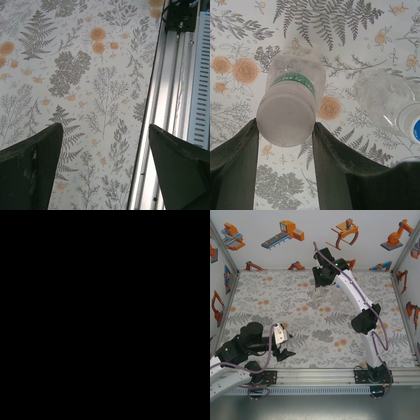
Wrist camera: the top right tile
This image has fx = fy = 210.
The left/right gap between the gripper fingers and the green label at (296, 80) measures 8mm right.
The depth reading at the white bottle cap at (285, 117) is 135mm.
